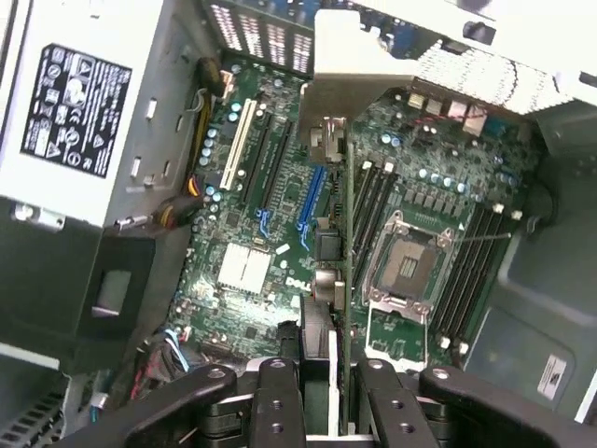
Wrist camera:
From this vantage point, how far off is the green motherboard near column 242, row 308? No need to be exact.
37cm.
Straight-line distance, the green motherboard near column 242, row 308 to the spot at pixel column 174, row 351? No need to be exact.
10cm.
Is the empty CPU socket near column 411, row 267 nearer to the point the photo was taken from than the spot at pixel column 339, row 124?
Nope.
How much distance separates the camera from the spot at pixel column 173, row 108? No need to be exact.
27cm.
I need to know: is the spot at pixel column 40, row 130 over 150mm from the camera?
Yep.
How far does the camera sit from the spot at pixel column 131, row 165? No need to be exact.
23cm.
